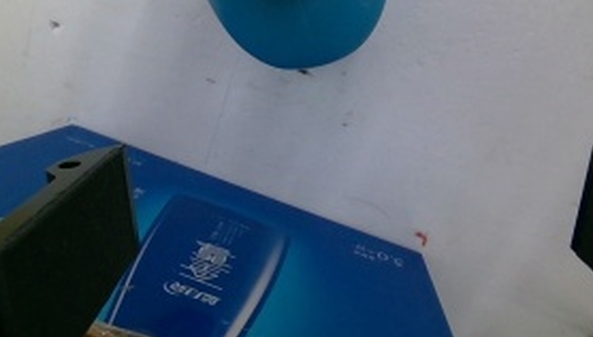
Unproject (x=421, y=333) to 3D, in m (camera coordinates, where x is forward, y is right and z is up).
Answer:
(0.215, 0.058, -0.077)

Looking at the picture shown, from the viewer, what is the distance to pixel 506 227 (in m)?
0.304

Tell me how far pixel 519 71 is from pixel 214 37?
18.8 cm

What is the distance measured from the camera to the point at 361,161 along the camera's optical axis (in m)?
0.298

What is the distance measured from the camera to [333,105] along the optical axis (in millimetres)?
289

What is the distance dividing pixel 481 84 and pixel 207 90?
17.0cm

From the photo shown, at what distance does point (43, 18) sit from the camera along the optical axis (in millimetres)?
286

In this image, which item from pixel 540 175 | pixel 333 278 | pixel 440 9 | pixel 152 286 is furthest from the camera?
pixel 540 175

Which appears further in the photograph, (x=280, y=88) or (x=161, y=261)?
(x=280, y=88)

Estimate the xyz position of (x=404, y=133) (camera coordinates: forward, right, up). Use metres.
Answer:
(0.291, 0.068, 0.022)

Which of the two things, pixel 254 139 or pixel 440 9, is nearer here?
pixel 440 9

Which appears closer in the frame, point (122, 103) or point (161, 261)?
point (161, 261)

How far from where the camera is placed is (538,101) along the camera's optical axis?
0.279m

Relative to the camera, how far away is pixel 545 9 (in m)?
0.264

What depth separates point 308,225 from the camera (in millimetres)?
286

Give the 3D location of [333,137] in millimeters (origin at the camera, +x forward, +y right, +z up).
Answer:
(295, 24, 20)

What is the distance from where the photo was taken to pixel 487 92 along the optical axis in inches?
11.03

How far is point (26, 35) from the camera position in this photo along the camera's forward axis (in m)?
0.290

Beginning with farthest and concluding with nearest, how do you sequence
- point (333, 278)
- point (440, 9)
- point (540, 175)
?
point (540, 175)
point (440, 9)
point (333, 278)

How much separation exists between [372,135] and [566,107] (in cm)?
12.2

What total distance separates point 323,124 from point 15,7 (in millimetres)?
202

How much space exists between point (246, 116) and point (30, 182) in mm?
126

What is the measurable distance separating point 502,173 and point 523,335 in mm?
123
